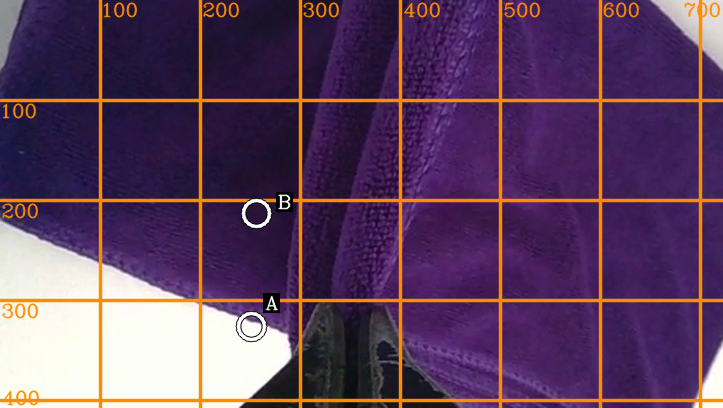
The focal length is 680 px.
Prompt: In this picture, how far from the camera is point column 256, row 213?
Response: roughly 8.0 inches

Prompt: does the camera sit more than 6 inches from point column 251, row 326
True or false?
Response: true

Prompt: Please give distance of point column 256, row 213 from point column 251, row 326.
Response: roughly 1.5 inches

